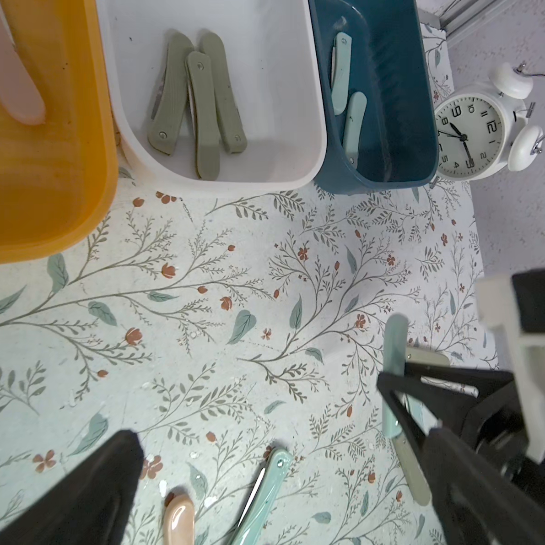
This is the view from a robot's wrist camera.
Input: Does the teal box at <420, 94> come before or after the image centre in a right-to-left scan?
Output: before
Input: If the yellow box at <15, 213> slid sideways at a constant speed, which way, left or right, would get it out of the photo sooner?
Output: left
